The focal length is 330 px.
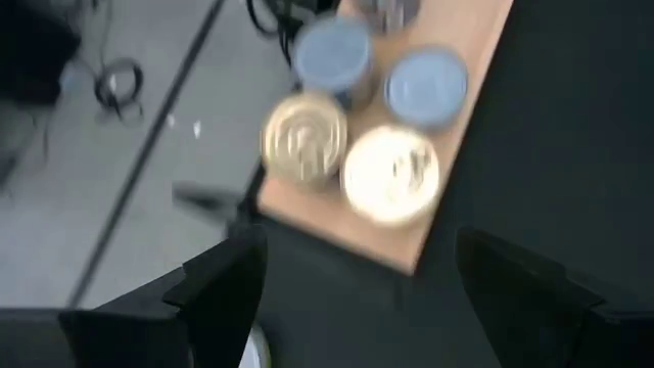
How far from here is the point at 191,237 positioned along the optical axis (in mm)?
1421

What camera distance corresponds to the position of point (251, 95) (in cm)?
147.7

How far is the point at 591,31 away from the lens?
0.379 m

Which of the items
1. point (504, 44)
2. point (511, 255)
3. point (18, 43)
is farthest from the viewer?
point (18, 43)

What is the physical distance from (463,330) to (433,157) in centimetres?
20.8

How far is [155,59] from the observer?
1689 millimetres

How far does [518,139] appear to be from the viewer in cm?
38.0

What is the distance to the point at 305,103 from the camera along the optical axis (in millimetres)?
318

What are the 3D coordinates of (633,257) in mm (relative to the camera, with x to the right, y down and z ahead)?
(305, 70, 329)

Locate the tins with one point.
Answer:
(393, 174)

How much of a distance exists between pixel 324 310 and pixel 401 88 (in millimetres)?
271

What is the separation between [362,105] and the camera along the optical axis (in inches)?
14.93

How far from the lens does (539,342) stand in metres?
0.069

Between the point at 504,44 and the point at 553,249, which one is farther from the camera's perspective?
the point at 504,44

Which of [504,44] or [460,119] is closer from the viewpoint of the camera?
[460,119]

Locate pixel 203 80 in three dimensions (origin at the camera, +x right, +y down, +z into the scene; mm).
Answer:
(-600, -512, 1576)

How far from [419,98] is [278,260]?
0.861 ft

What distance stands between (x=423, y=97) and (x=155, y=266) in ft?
4.829
